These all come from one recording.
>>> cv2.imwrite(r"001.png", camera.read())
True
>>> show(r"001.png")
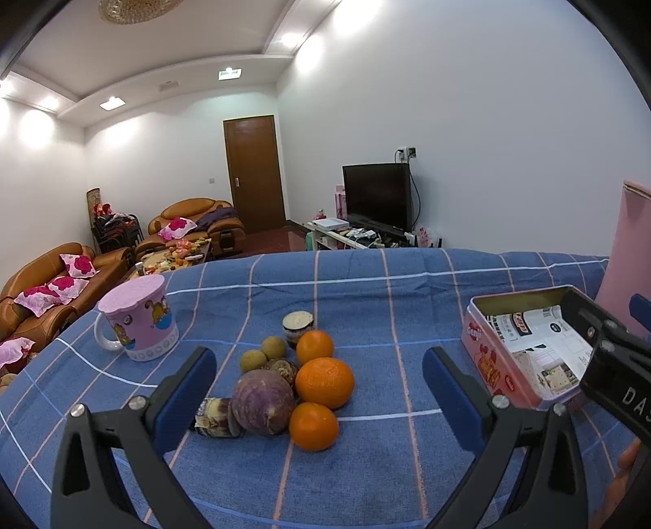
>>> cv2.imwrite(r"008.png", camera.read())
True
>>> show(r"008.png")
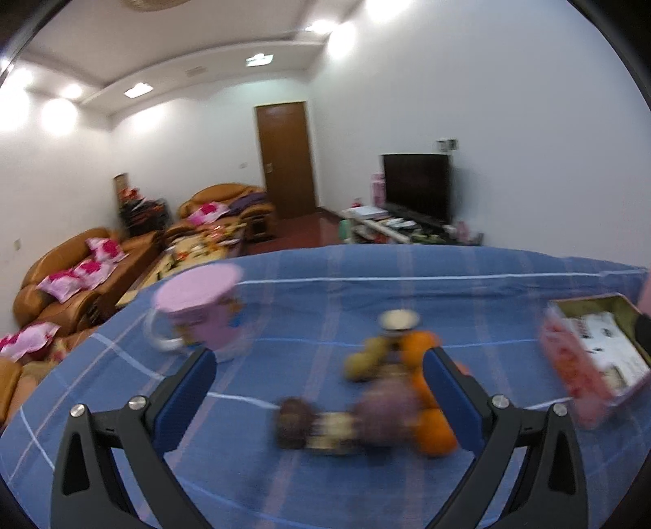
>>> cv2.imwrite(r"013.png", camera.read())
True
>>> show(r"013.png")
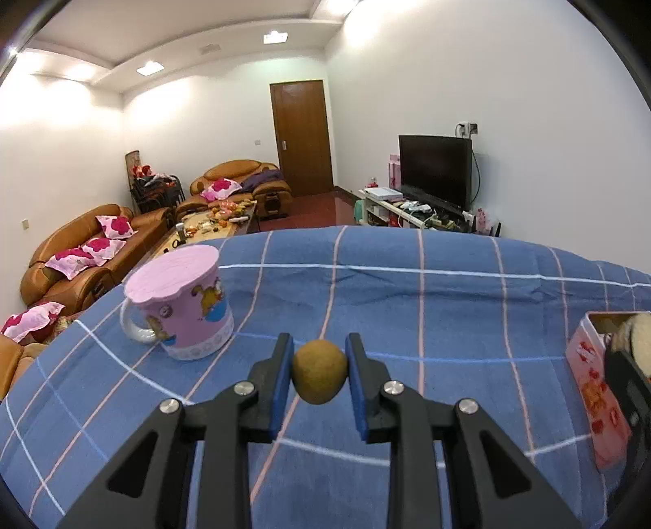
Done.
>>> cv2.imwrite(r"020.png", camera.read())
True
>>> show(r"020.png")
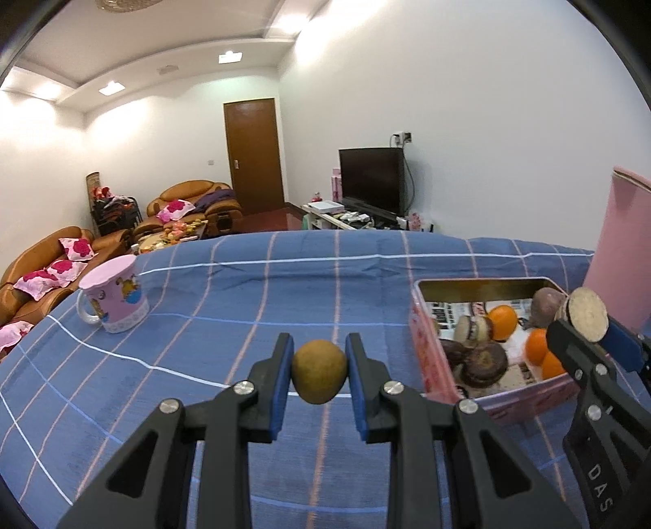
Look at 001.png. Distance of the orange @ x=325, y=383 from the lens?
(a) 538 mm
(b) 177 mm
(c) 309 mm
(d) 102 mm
(b) 177 mm
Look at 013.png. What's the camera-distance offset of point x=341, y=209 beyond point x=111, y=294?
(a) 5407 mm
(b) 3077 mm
(b) 3077 mm
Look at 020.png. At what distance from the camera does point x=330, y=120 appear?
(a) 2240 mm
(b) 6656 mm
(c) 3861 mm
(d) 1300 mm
(a) 2240 mm
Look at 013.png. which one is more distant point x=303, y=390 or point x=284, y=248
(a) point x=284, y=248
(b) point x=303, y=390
(a) point x=284, y=248
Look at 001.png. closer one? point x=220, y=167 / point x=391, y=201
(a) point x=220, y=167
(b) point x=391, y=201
(b) point x=391, y=201
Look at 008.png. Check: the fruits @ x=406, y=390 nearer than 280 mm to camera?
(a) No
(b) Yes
(b) Yes
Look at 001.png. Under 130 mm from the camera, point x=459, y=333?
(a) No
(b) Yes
(a) No
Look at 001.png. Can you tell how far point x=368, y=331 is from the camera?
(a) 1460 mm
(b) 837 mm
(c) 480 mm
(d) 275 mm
(d) 275 mm
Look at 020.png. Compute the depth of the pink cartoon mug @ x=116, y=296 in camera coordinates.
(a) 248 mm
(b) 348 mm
(a) 248 mm
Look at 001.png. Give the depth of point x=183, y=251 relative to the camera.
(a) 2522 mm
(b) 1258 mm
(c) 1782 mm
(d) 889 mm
(c) 1782 mm
